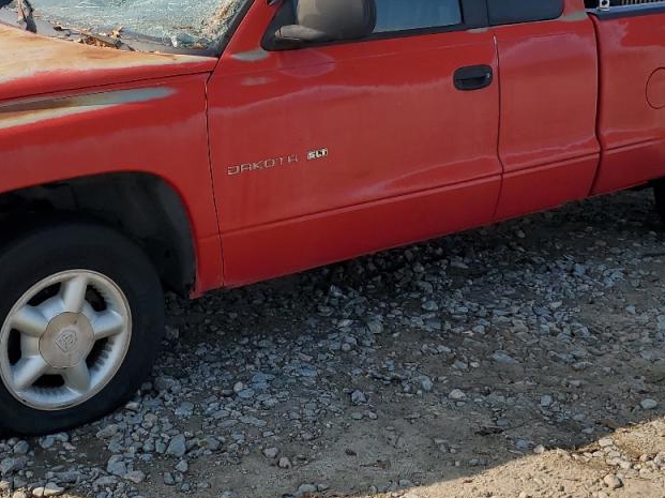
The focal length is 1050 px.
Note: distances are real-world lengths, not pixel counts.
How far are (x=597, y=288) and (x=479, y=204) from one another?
3.32 feet

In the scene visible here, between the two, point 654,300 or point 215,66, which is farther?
point 654,300

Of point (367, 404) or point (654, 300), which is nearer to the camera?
point (367, 404)

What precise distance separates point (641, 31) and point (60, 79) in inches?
114

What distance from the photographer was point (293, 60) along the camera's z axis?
3815 mm

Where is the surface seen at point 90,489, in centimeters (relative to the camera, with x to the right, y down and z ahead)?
(-77, 76, 339)

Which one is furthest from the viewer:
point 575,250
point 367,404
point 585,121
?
point 575,250

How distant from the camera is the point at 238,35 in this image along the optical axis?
3724 mm

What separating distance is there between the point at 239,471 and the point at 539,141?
6.81ft

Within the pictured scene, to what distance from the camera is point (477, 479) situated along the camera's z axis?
3560mm

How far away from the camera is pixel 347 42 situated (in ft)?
13.0

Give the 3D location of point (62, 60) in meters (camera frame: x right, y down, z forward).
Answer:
(-0.95, -0.66, 3.61)

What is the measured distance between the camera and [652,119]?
17.1ft

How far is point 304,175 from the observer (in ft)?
12.9

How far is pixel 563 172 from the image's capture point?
191 inches

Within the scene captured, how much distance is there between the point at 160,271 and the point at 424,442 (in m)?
1.13

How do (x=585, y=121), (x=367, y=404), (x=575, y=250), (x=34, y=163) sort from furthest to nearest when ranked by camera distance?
(x=575, y=250), (x=585, y=121), (x=367, y=404), (x=34, y=163)

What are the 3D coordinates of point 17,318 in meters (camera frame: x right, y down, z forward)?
(-1.03, 0.23, 3.41)

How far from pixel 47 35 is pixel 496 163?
1.96m

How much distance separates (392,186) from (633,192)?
327 cm

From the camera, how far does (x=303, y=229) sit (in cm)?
400

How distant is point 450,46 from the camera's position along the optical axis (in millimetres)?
4300
